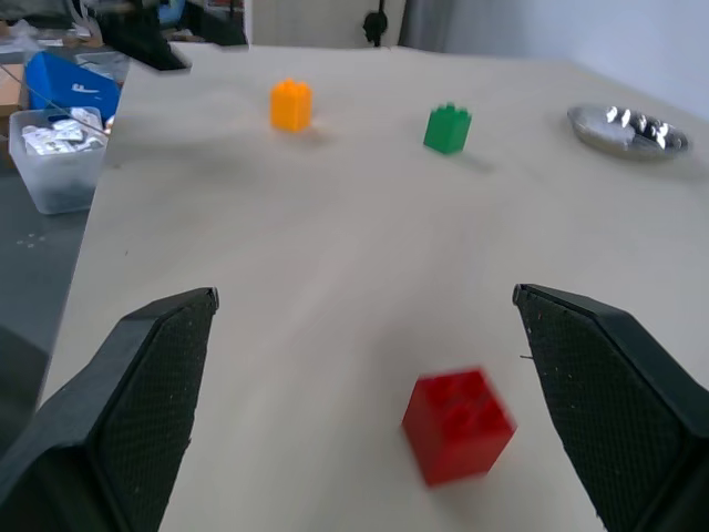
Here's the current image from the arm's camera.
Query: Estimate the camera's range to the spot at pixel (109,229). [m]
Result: Looks like 0.300m.
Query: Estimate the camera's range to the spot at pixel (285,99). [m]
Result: Looks like 0.423m.
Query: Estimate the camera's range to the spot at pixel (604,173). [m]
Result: Looks like 0.460m.
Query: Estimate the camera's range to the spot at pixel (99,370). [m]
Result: Looks like 0.063m.
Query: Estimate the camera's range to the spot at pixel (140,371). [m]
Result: Looks like 0.065m.
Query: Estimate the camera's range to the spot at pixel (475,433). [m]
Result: Looks like 0.170m.
